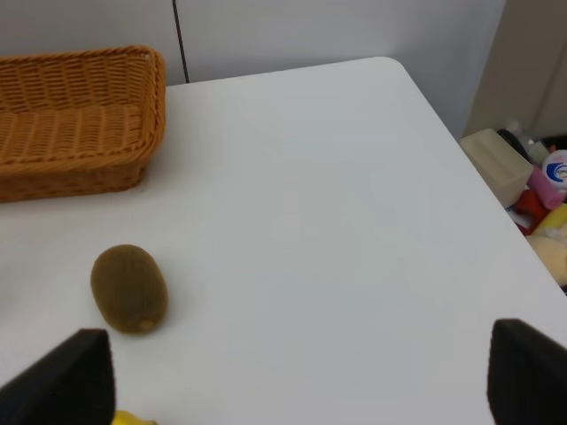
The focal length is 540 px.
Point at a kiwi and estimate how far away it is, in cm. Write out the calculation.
Position in the image: (129, 289)
Edge pixels: (112, 247), (147, 333)
Size in the image = √((147 − 112)² + (333 − 247)²) = 93 px
Actual size ≈ 7.1 cm
Distance = focal length × actual size / size in the image = 540 × 7.1 / 93 = 41.2 cm
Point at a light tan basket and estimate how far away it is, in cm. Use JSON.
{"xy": [75, 116], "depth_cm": 58.4}
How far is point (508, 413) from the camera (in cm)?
11.2
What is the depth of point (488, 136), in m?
1.35
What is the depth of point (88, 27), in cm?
58.9
